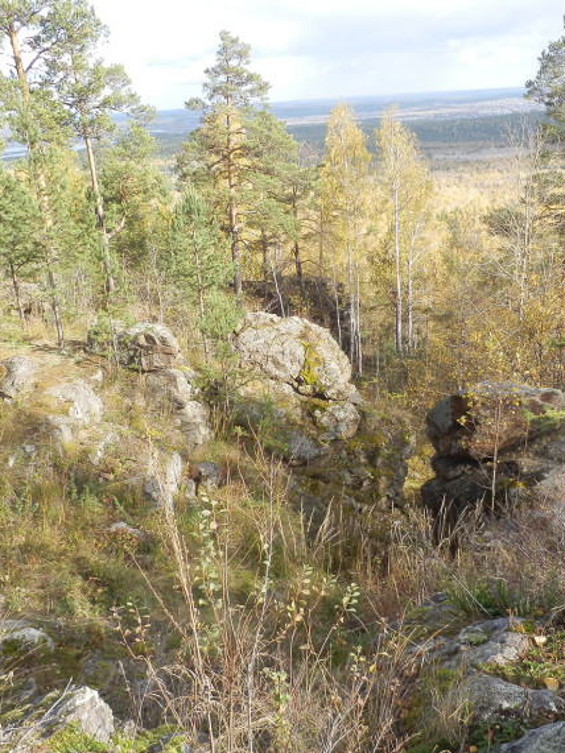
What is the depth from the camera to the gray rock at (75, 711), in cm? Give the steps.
Opposite edges: (36, 724), (114, 724)
Actual span across the line of sight ~ 34.3 cm
Apparent span = 114 - 36 = 78 px
Focal length ~ 500 px
Depth = focal length * actual span / apparent span = 500 * 34.3 / 78 = 219.9 cm
